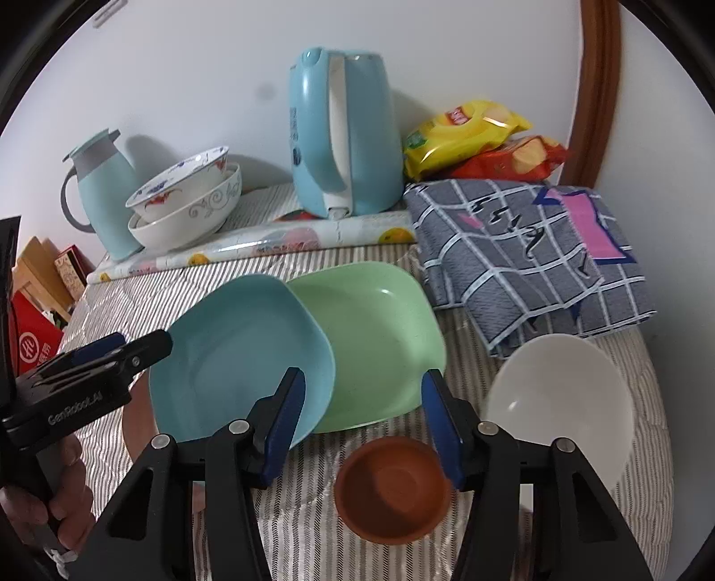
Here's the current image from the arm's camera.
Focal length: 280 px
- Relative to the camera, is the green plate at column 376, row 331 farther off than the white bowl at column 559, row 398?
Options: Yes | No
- Yes
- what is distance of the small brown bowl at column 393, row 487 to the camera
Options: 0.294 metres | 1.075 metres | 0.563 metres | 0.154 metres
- 0.154 metres
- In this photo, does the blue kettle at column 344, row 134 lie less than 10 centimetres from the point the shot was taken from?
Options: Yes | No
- No
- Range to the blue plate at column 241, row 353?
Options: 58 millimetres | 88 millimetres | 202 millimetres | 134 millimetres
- 202 millimetres
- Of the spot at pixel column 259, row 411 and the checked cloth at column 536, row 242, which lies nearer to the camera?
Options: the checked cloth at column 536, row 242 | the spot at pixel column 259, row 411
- the spot at pixel column 259, row 411
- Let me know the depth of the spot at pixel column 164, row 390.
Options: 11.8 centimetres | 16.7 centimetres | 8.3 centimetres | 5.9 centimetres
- 16.7 centimetres
